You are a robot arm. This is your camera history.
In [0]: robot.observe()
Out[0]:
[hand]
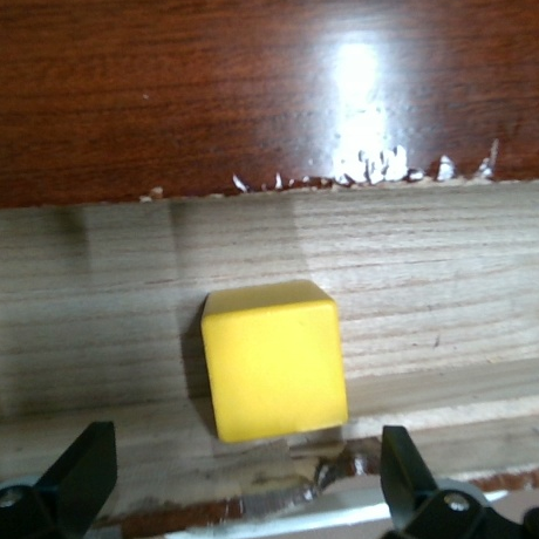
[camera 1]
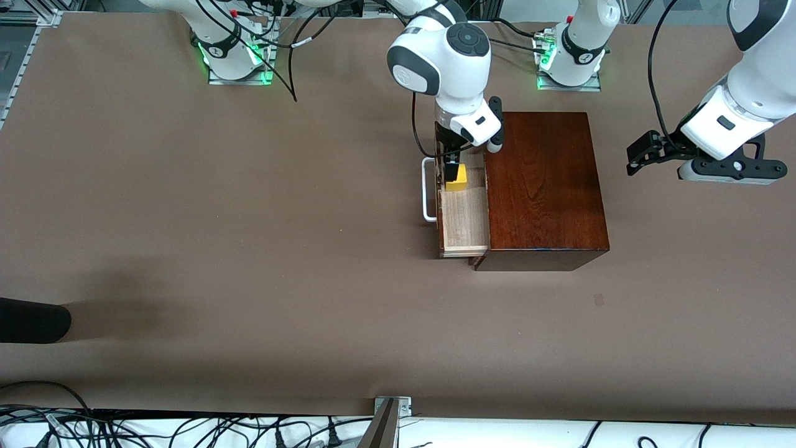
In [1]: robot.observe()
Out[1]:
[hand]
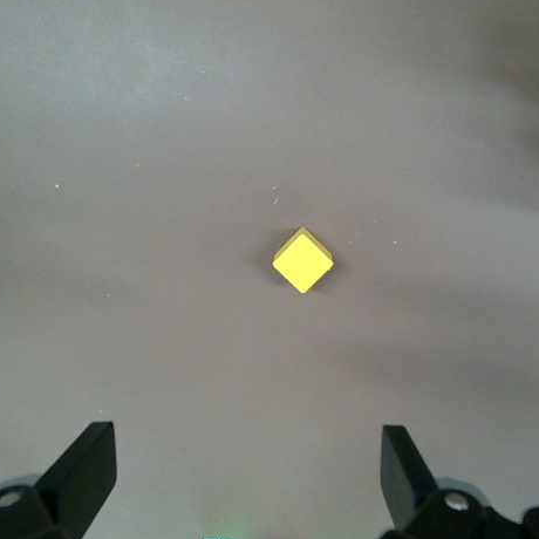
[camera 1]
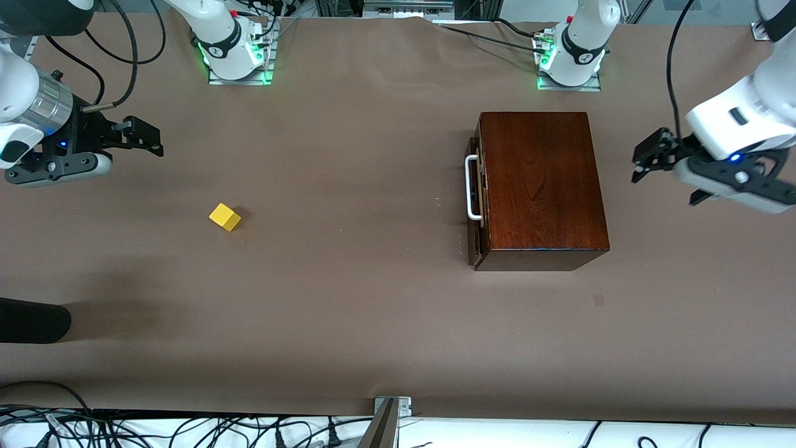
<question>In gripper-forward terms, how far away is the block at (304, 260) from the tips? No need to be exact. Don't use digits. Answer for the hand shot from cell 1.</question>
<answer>three hundred forty-four millimetres</answer>
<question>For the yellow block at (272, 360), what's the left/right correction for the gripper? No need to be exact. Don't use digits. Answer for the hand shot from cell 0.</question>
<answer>seven millimetres right</answer>
